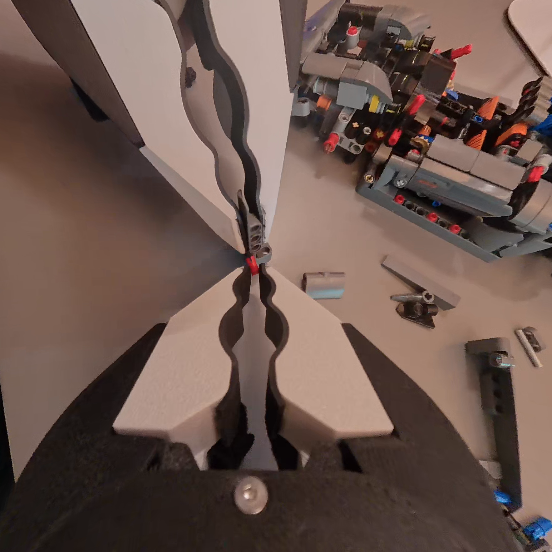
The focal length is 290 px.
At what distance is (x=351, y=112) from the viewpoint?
19.0 cm

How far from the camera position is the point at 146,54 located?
0.094m

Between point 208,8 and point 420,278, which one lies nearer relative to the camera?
point 208,8

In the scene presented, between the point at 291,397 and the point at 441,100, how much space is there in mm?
213

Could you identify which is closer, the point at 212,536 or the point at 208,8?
the point at 212,536

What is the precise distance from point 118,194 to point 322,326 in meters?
0.152

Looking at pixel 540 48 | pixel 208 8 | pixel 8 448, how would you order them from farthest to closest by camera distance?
pixel 540 48 > pixel 8 448 > pixel 208 8

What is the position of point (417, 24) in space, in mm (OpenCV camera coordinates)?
(84, -150, 194)

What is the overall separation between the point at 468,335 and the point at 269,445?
0.452 feet

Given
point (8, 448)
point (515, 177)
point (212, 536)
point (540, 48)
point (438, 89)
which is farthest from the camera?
point (540, 48)

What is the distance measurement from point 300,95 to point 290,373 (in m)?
0.194

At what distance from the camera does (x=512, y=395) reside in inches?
6.14

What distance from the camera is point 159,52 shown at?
0.095 metres

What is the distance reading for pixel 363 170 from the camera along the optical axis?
0.698ft

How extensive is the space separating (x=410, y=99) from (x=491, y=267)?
0.390 ft

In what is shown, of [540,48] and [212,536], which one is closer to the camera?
[212,536]

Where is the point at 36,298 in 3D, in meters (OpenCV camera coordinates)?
(-0.130, 0.013, 0.145)

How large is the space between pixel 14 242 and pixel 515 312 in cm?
30.5

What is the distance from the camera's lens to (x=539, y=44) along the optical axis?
288 millimetres

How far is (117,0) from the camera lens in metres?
0.086

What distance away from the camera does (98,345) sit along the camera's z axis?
5.62 inches

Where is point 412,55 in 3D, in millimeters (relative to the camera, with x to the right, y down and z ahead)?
(83, -134, 197)

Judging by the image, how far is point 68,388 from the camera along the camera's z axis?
5.25 inches
